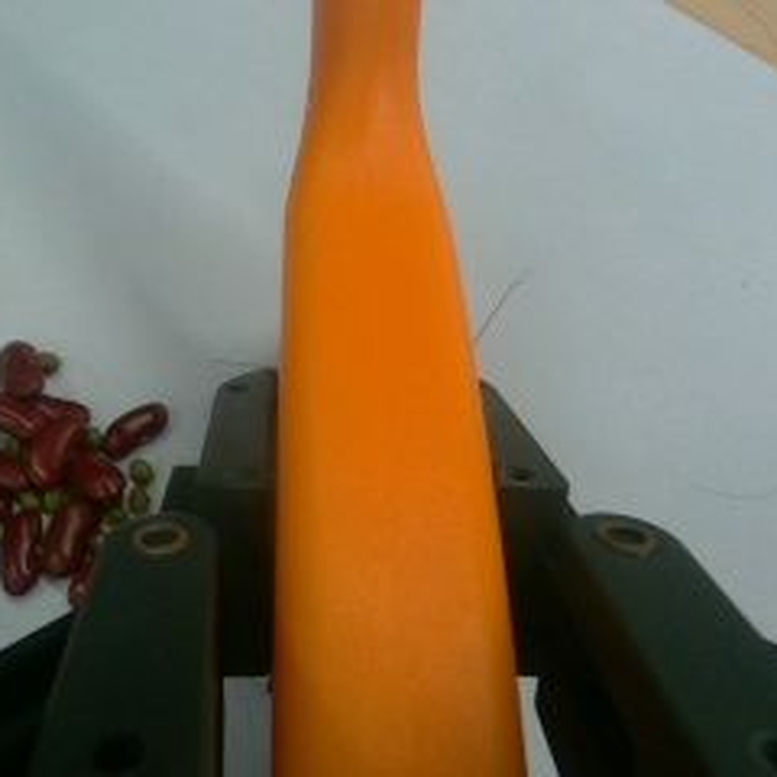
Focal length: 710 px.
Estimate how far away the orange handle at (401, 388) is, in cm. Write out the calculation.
Real size ≈ 2.3 cm
Edges: (280, 388), (477, 388)
Size in pixels = 477 - 280 = 197 px
Depth = focal length × real size / size in pixels = 710 × 2.3 / 197 = 8.3 cm
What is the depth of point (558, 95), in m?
0.220
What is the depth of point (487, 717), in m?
0.062
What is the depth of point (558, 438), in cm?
15.9
